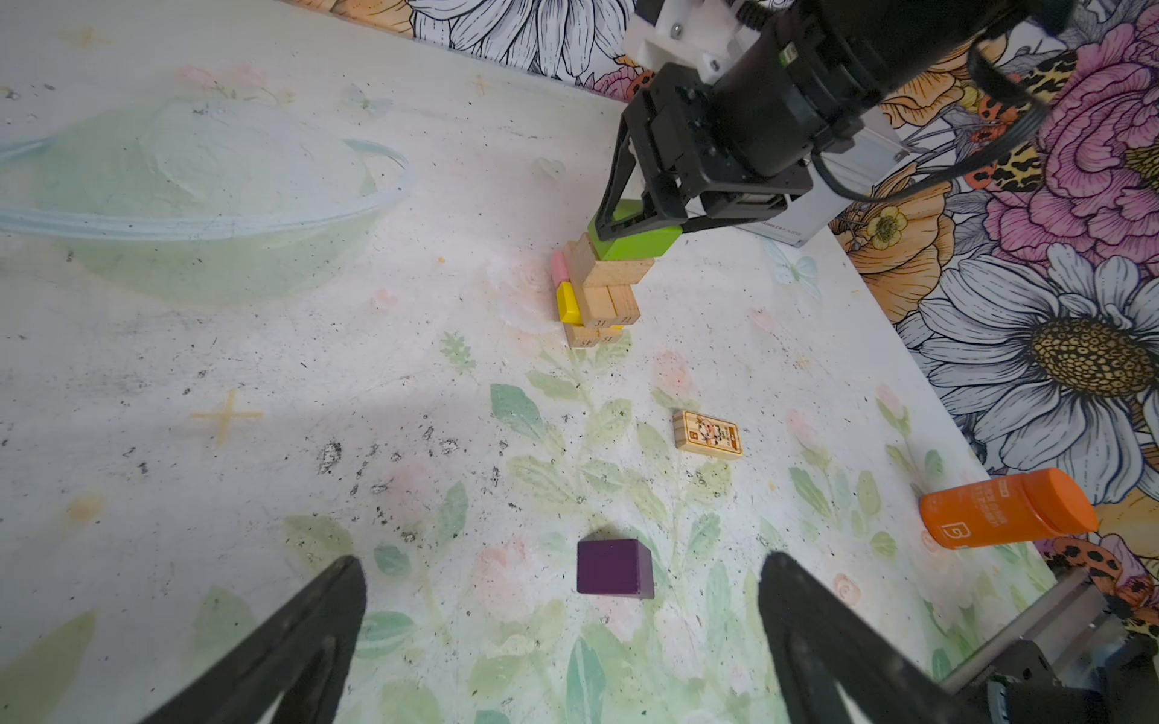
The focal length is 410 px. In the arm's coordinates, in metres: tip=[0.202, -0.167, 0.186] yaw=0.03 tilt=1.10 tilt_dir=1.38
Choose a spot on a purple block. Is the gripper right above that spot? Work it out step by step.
Purple block: at (613, 564)
Spot straight below the gripper: (440, 619)
Gap right in the image ≈ 0.101 m
Gap up in the image ≈ 0.027 m
Image right, in the arm's axes = (cos(yaw), sin(yaw)) = (cos(0.03), sin(0.03)) = (1.000, 0.030)
Image up, in the arm's axes = (-sin(yaw), cos(yaw)) = (-0.030, 1.000)
Move = gap right × image right + gap up × image up = 0.101 × (1.000, 0.030) + 0.027 × (-0.030, 1.000) = (0.100, 0.030) m
Goal = tip + move = (0.202, -0.167) + (0.100, 0.030) = (0.302, -0.137) m
Distance to move = √(0.100² + 0.030²) = 0.104 m
Lined up (within 0.02 m)? 0.104 ≥ 0.02, so no
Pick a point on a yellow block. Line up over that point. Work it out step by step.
Yellow block: at (565, 292)
Spot straight below the gripper: (440, 619)
Gap right in the image ≈ 0.062 m
Gap up in the image ≈ 0.215 m
Image right, in the arm's axes = (cos(yaw), sin(yaw)) = (cos(0.03), sin(0.03)) = (1.000, 0.030)
Image up, in the arm's axes = (-sin(yaw), cos(yaw)) = (-0.030, 1.000)
Move = gap right × image right + gap up × image up = 0.062 × (1.000, 0.030) + 0.215 × (-0.030, 1.000) = (0.056, 0.217) m
Goal = tip + move = (0.202, -0.167) + (0.056, 0.217) = (0.258, 0.050) m
Distance to move = √(0.056² + 0.217²) = 0.224 m
Lined up before moving (within 0.02 m)? 0.224 ≥ 0.02, so no
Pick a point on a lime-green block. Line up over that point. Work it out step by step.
Lime-green block: at (649, 250)
Spot straight below the gripper: (440, 619)
Gap right in the image ≈ 0.108 m
Gap up in the image ≈ 0.223 m
Image right, in the arm's axes = (cos(yaw), sin(yaw)) = (cos(0.03), sin(0.03)) = (1.000, 0.030)
Image up, in the arm's axes = (-sin(yaw), cos(yaw)) = (-0.030, 1.000)
Move = gap right × image right + gap up × image up = 0.108 × (1.000, 0.030) + 0.223 × (-0.030, 1.000) = (0.101, 0.226) m
Goal = tip + move = (0.202, -0.167) + (0.101, 0.226) = (0.303, 0.059) m
Distance to move = √(0.101² + 0.226²) = 0.248 m
Lined up before moving (within 0.02 m)? 0.248 ≥ 0.02, so no
